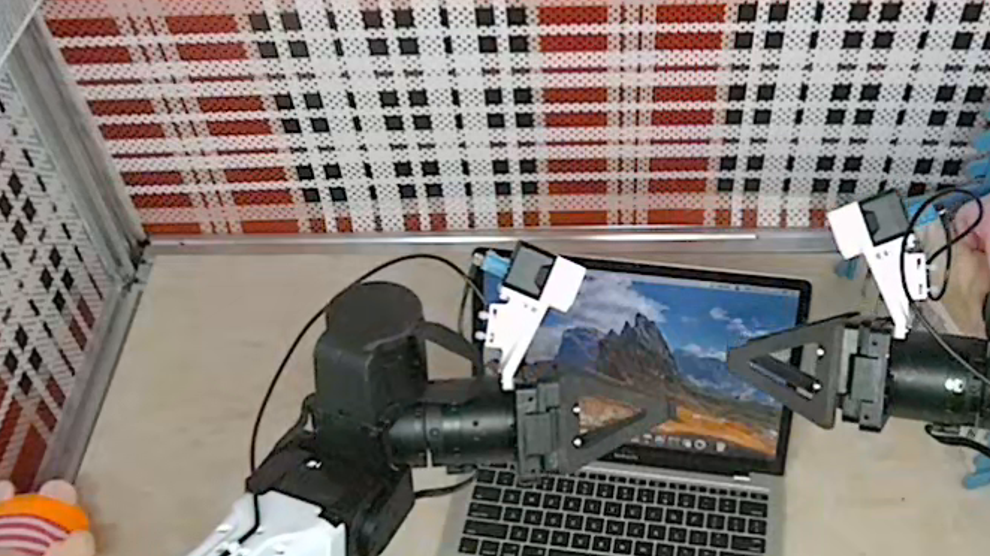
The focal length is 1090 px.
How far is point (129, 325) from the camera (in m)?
1.181
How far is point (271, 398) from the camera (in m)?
0.677
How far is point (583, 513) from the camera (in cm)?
100.7
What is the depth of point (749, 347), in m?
0.693
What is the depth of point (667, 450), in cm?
102.1
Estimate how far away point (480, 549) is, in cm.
98.4
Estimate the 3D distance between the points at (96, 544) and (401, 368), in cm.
46.2
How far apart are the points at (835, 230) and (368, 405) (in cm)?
30.7
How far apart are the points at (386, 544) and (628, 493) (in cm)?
39.7
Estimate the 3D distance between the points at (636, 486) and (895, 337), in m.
0.398
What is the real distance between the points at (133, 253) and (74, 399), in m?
0.191
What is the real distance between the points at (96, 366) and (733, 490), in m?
0.700
